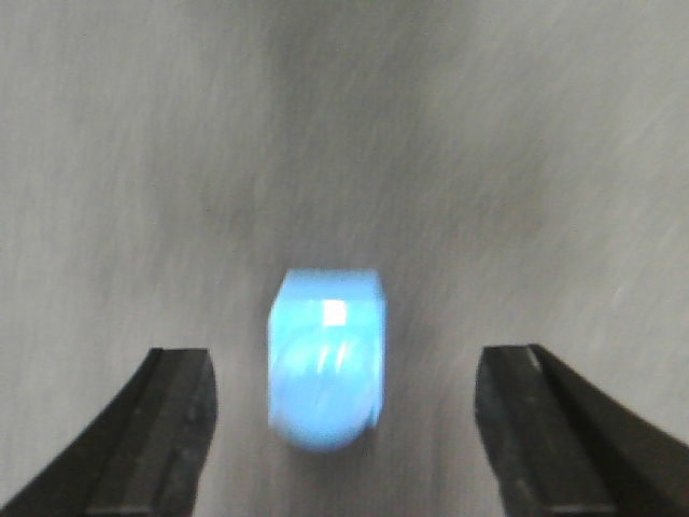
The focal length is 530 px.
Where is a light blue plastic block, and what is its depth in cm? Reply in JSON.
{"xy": [326, 323], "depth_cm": 14.1}
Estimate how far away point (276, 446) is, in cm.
19.3
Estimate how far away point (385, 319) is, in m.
0.186
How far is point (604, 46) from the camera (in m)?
0.173
